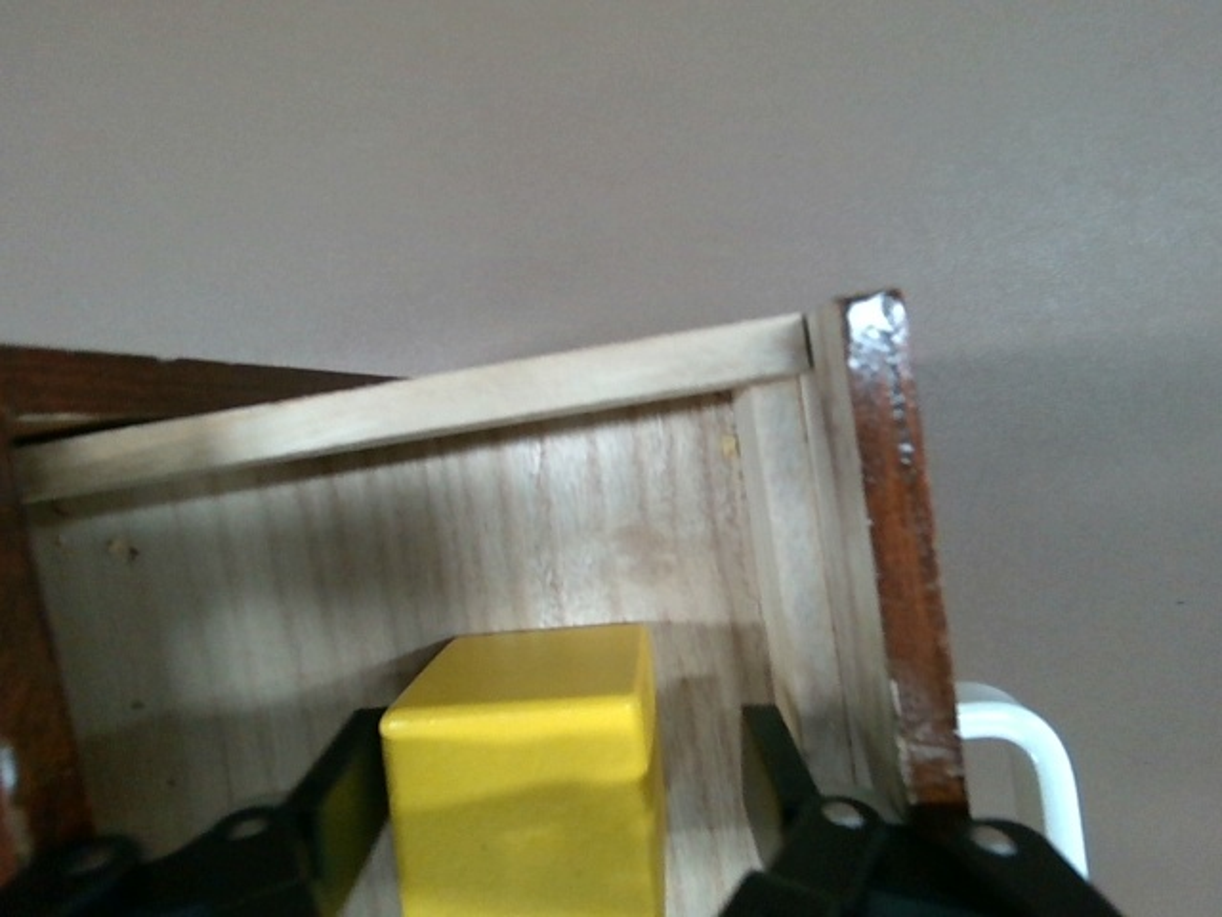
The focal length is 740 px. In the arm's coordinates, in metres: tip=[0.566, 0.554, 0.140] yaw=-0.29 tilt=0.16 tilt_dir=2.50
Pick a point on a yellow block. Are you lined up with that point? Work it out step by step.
Yellow block: at (514, 736)
Spot straight below the gripper: (567, 730)
Error right in the image ≈ -0.003 m
Error up in the image ≈ 0.011 m
Image right, in the arm's axes = (cos(yaw), sin(yaw)) = (cos(-0.29), sin(-0.29)) = (0.958, -0.286)
Image up, in the arm's axes = (-sin(yaw), cos(yaw)) = (0.286, 0.958)
Move = error right × image right + error up × image up = -0.003 × (0.958, -0.286) + 0.011 × (0.286, 0.958) = (0.000, 0.011) m
Goal = tip + move = (0.566, 0.554) + (0.000, 0.011) = (0.566, 0.565) m
Distance to move = √(0.000² + 0.011²) = 0.011 m
Lined up (within 0.02 m)? 0.011 < 0.02, so yes
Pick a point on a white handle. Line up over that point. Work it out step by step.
White handle: at (1051, 755)
Spot straight below the gripper: (567, 730)
Error right in the image ≈ 0.099 m
Error up in the image ≈ 0.001 m
Image right, in the arm's axes = (cos(yaw), sin(yaw)) = (cos(-0.29), sin(-0.29)) = (0.958, -0.286)
Image up, in the arm's axes = (-sin(yaw), cos(yaw)) = (0.286, 0.958)
Move = error right × image right + error up × image up = 0.099 × (0.958, -0.286) + 0.001 × (0.286, 0.958) = (0.095, -0.027) m
Goal = tip + move = (0.566, 0.554) + (0.095, -0.027) = (0.661, 0.527) m
Distance to move = √(0.095² + (-0.027)²) = 0.099 m
Already lined up (within 0.02 m)? 0.099 ≥ 0.02, so no
